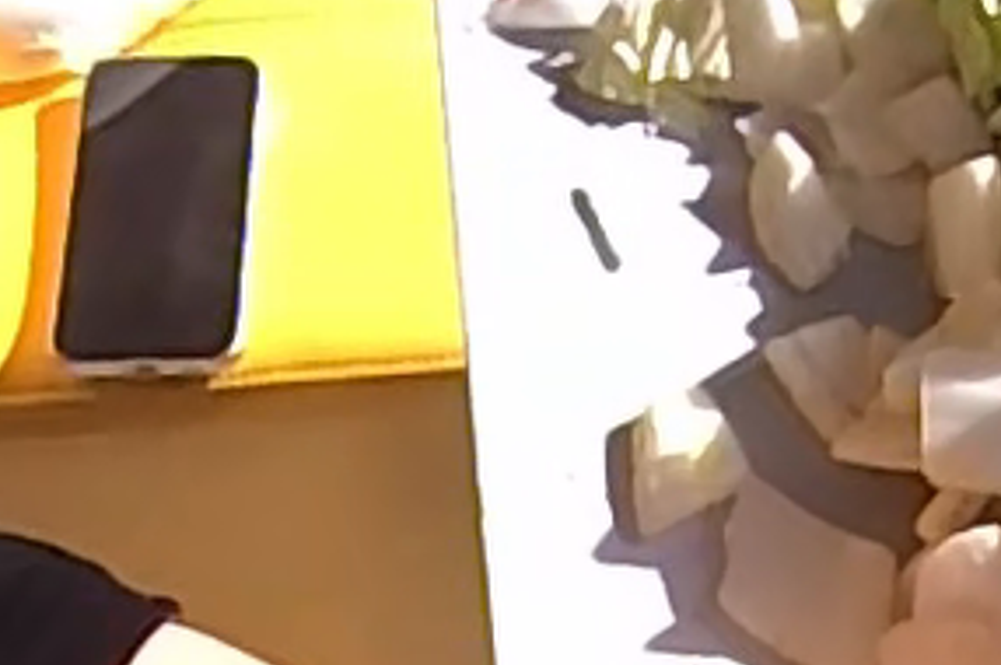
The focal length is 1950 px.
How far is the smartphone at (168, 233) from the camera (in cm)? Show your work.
Edge pixels: (170, 57), (142, 373)
Actual span across the line of sight ≈ 13.6 cm
Span in the image = sqrt((170 - 142)^2 + (373 - 57)^2) = 317 px
Depth = focal length * actual span / span in the image = 1950 * 13.6 / 317 = 83.7 cm
